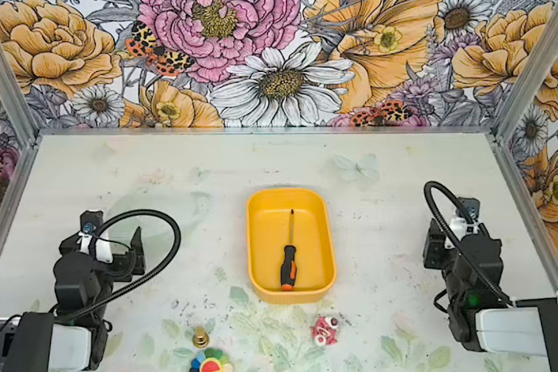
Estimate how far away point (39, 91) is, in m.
1.188
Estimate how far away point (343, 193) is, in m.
1.121
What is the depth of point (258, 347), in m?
0.894
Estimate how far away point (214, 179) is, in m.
1.142
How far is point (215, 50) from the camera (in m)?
1.097
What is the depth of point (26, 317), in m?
0.509
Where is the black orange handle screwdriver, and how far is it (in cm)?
(290, 274), 95.1 cm
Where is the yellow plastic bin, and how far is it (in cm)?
(278, 216), 108.2 cm
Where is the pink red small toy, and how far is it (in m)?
(324, 330), 0.864 m
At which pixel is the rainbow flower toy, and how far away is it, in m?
(210, 369), 0.851 m
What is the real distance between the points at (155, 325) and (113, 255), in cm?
18.0
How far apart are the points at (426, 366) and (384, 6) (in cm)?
70.2
